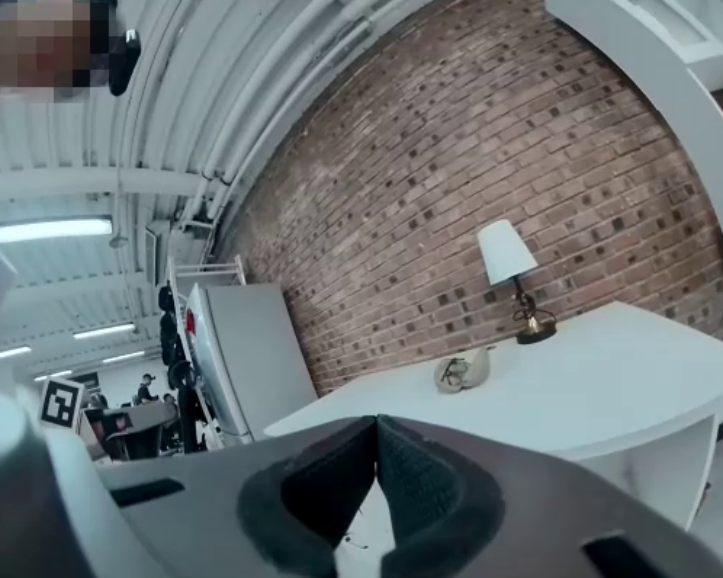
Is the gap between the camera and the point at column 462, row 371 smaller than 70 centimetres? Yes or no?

yes

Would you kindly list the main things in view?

Lamp, white table, crumpled pale item, refrigerator-like appliance, ceiling lights, gripper.

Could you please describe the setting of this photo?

It is an indoor space with a brick wall and a white ceiling with exposed pipes.

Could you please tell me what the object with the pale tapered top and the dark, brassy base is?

It is a table lamp.

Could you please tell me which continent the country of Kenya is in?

Kenya is in Africa.

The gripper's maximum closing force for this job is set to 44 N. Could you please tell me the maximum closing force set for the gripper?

44 N

